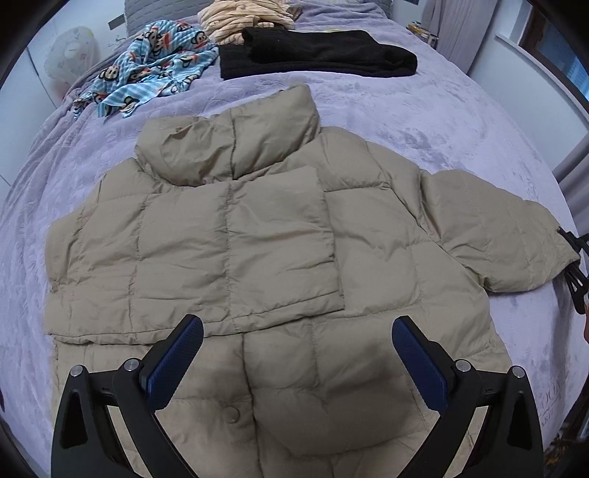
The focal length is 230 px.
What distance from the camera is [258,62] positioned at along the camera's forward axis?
34.8 cm

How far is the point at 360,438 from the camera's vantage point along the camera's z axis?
5.10 inches

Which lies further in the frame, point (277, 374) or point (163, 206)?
point (163, 206)

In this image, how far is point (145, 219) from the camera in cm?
19.8

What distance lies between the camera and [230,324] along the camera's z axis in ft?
0.578

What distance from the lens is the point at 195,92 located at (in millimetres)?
315

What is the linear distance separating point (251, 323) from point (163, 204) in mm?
154

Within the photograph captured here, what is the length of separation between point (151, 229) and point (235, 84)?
308 mm

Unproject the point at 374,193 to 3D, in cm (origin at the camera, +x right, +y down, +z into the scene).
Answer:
(7.9, -5.9, 21.6)

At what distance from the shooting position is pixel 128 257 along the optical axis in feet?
0.603

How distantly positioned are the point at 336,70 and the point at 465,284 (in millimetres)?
469

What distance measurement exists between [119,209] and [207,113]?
0.222 meters

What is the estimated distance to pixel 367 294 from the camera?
0.603 feet

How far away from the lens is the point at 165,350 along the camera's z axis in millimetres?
73

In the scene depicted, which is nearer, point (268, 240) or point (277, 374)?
point (277, 374)

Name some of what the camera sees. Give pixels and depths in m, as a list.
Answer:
- bed (423, 110): 0.324 m
- beige puffer jacket (235, 235): 0.202 m

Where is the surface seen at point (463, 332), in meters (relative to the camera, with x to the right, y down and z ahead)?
(0.156, 0.075, 0.159)

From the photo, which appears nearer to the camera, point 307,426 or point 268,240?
point 307,426
